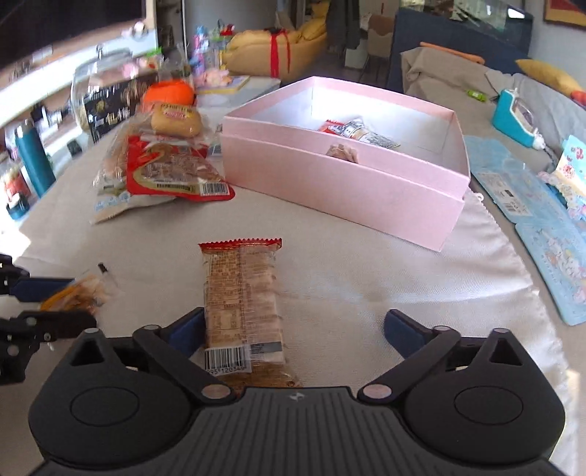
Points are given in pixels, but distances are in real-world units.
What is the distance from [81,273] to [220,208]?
0.132 m

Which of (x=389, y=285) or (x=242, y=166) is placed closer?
(x=389, y=285)

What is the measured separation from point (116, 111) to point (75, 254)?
2.147ft

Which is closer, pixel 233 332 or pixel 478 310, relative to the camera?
pixel 233 332

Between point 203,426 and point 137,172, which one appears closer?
point 203,426

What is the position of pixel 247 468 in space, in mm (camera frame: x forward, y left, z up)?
(35, 9, -38)

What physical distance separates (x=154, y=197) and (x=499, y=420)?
263 millimetres

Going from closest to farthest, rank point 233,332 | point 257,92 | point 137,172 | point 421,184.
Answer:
point 233,332 → point 421,184 → point 137,172 → point 257,92

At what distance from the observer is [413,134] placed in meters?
0.316

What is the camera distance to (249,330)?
0.127 m

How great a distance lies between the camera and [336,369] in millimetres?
135

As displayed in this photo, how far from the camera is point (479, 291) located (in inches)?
6.59

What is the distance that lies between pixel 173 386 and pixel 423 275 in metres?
0.173

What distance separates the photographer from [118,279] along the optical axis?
6.61 inches

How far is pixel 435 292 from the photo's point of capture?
169mm

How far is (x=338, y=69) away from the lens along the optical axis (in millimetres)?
3196

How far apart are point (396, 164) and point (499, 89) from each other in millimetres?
1685

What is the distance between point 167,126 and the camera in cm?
28.8

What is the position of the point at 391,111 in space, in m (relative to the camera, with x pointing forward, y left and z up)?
(0.313, -0.124, 0.180)

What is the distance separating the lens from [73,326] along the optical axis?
0.389 ft

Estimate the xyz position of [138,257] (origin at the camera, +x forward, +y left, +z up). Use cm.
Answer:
(18.3, 12.1, -0.7)

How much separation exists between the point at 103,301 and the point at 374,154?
8.54 inches

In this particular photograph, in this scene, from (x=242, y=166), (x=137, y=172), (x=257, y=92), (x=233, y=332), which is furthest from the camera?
(x=257, y=92)
